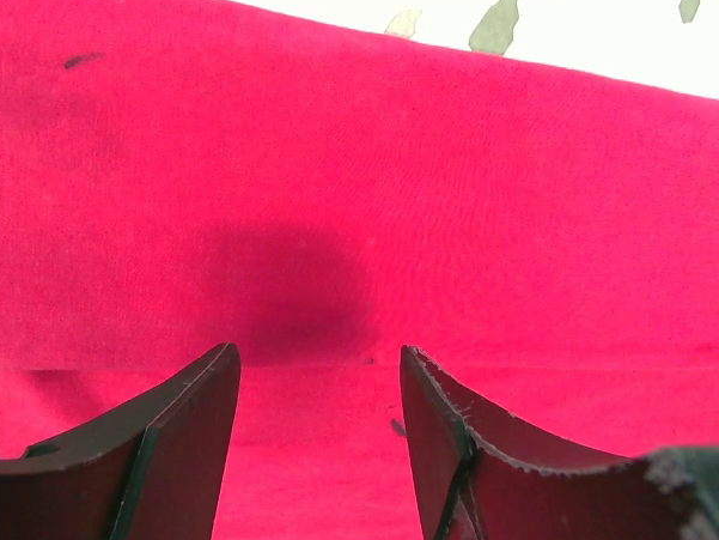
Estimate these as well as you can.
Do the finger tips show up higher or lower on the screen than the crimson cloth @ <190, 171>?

lower

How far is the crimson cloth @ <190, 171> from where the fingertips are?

2.8 in

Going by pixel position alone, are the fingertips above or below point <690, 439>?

above

